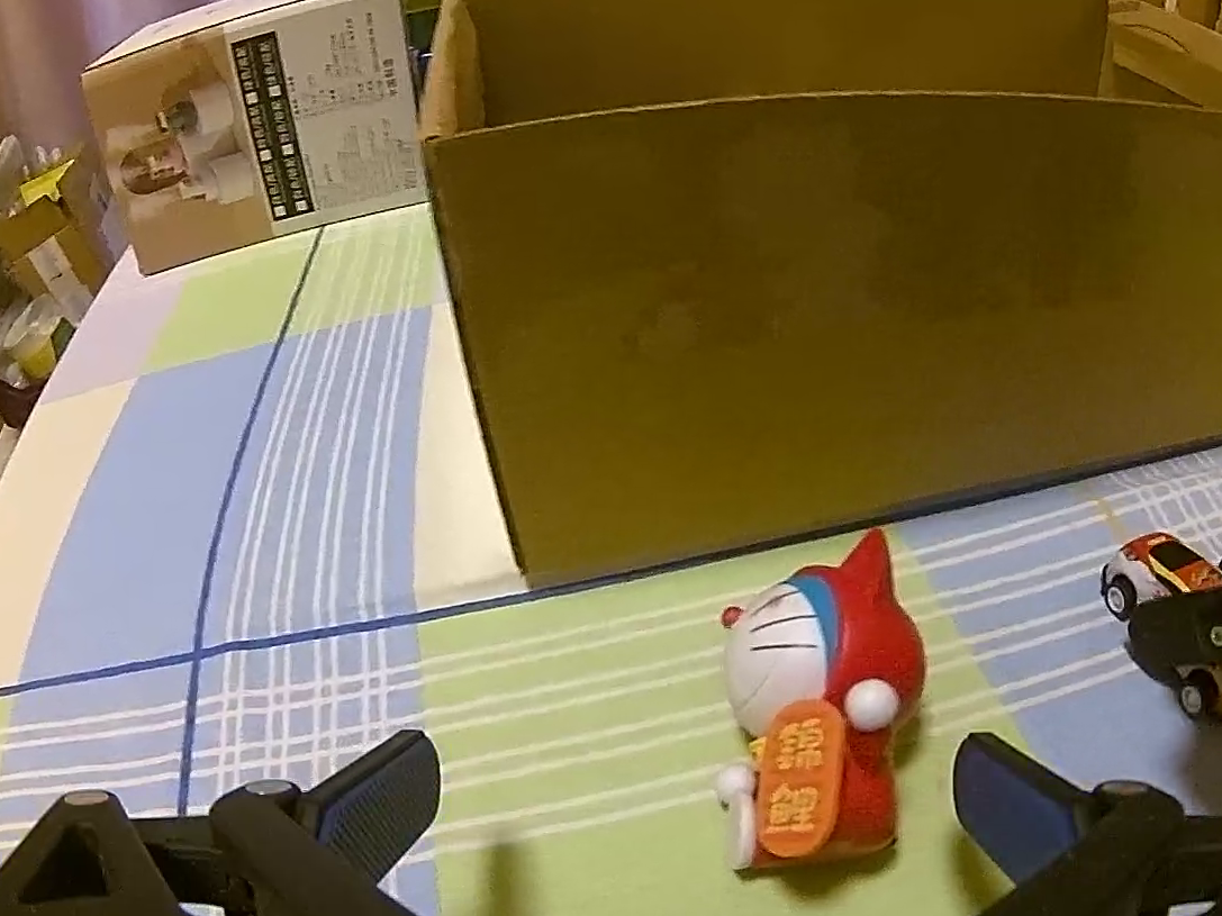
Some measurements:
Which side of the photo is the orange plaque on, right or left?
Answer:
Right.
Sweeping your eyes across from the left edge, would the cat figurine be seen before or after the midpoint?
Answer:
After.
